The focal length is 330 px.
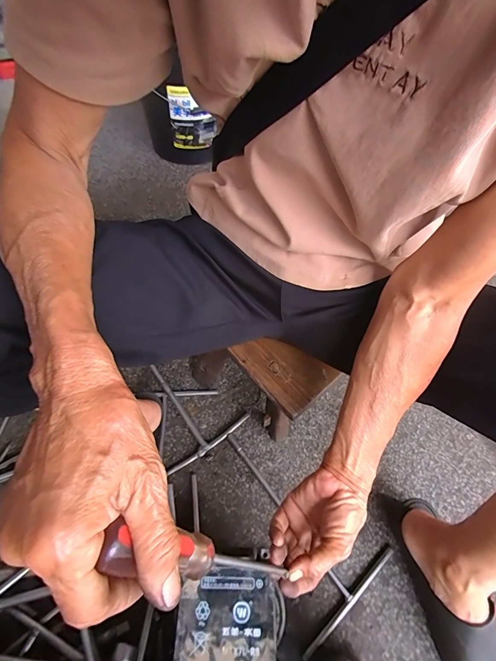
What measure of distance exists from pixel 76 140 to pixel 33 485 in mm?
233

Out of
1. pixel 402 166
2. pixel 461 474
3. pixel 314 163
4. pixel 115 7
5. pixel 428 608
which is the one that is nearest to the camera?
pixel 115 7

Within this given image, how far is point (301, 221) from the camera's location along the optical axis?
31.3cm

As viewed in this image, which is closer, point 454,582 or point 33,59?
point 33,59

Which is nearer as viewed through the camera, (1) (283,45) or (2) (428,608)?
(1) (283,45)

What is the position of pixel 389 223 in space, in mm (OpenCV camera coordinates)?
(110, -84, 252)

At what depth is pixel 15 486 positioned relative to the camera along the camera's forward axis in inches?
6.53

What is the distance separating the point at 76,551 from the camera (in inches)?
5.71

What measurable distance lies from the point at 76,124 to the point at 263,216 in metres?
0.179

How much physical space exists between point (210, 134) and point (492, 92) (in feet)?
3.108

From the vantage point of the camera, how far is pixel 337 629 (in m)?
0.477

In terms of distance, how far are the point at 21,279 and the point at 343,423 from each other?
31.9cm

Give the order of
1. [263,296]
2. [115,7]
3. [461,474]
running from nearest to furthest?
1. [115,7]
2. [263,296]
3. [461,474]

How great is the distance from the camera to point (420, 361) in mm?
311

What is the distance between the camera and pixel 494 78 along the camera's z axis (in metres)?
0.159

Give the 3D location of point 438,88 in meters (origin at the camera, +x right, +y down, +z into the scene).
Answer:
(0.108, -0.138, 0.181)

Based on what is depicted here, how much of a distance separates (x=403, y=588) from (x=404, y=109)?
0.610 meters

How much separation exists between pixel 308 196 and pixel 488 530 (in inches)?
15.57

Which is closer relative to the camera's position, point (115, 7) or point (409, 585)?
point (115, 7)

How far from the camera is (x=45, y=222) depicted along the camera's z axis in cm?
22.1

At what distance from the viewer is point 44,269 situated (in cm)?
20.7

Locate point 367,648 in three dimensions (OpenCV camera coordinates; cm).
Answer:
(16.1, 42.8, 46.9)

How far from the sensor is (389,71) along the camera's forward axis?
0.635 feet
